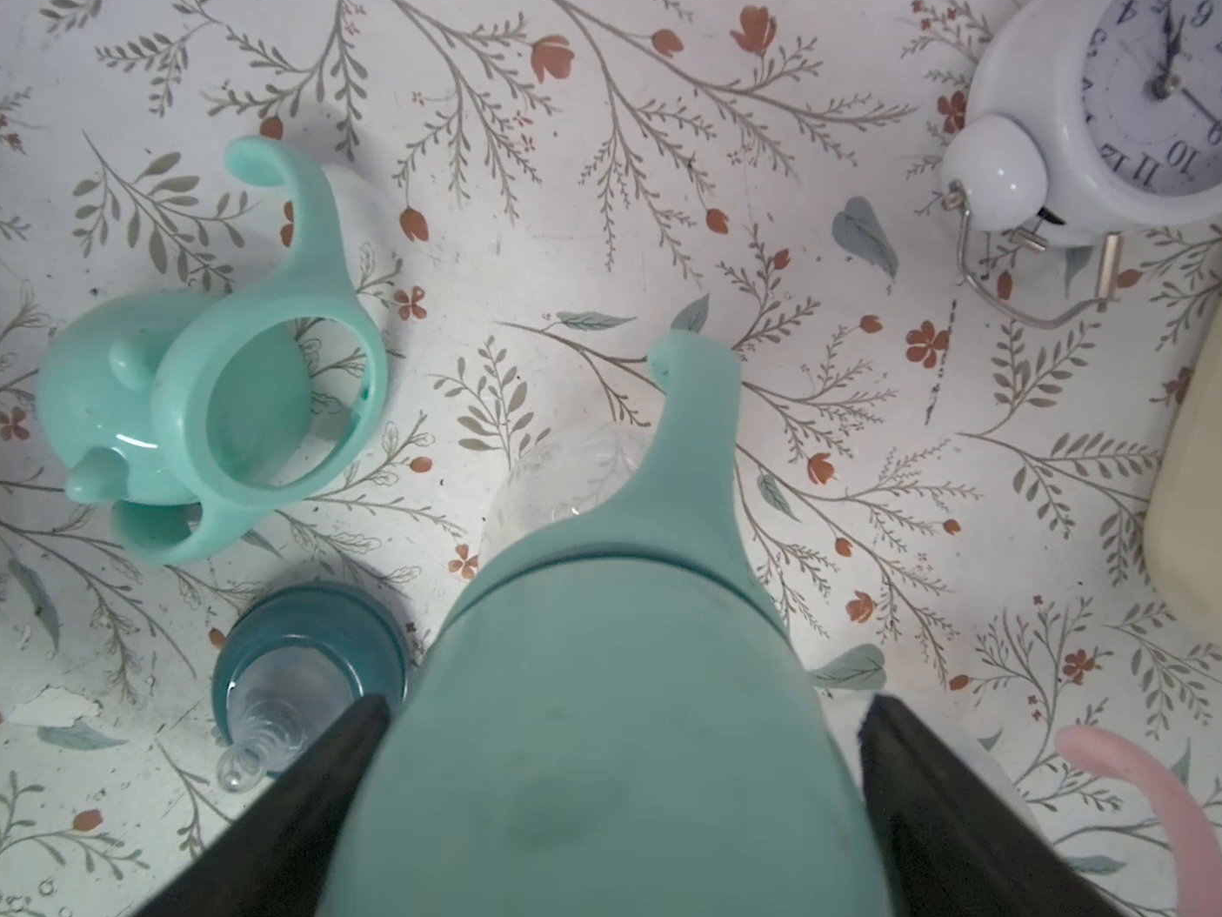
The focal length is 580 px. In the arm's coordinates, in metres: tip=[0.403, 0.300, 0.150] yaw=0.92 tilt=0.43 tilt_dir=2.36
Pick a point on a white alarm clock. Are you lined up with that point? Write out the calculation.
White alarm clock: pixel (1149, 79)
Going straight down, the gripper lands at: (612, 526)
Gap right in the image: about 0.169 m
Gap up in the image: about 0.144 m
Image right, in the arm's axes = (cos(yaw), sin(yaw)) = (cos(0.92), sin(0.92)) = (0.606, 0.796)
Image up, in the arm's axes = (-sin(yaw), cos(yaw)) = (-0.796, 0.606)
Move = gap right * image right + gap up * image up = 0.169 * (0.606, 0.796) + 0.144 * (-0.796, 0.606) = (-0.012, 0.222) m
Goal = tip + move = (0.403, 0.300) + (-0.012, 0.222) = (0.391, 0.522) m
Distance to move = sqrt((-0.012)^2 + 0.222^2) = 0.222 m
Lined up (within 0.02 m)? 0.222 >= 0.02, so no
